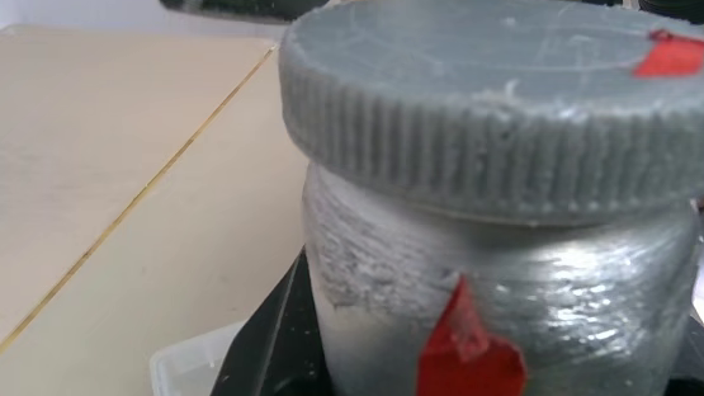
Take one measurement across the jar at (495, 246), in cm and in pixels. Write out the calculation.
True size ≈ 4.6 cm
Edge pixels: (306, 240), (697, 253)
Size in pixels = sqrt((697 - 306)^2 + (253 - 240)^2) = 391 px
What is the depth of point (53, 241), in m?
0.30
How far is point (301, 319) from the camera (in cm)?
6.8
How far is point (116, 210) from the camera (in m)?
0.33
